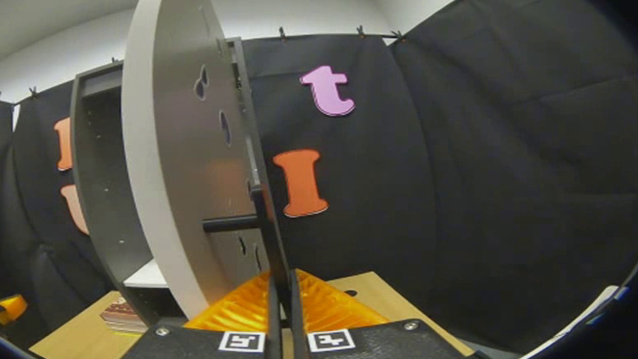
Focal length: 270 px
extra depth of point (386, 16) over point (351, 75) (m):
0.592
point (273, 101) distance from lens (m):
0.804
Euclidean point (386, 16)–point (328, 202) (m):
1.573
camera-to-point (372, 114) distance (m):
0.863
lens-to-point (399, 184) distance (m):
0.866
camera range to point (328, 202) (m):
0.814
